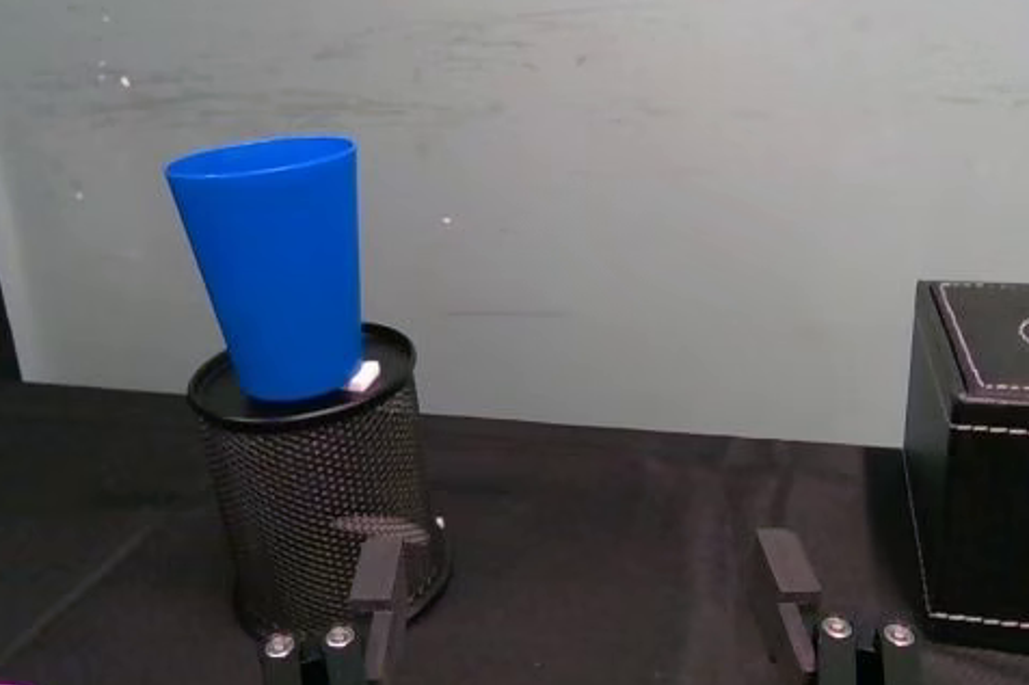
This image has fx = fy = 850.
1. width check, the blue cup near (269, 206) vs 2 cm: is it wider
Yes
2. Estimate the actual length of the blue cup near (269, 206). In cm, please. Reply in plain English.
I make the blue cup near (269, 206) about 9.5 cm.
3. How far back from the lens is the blue cup near (269, 206) in cm? Reply in plain English.
The camera is 25.4 cm from the blue cup near (269, 206).
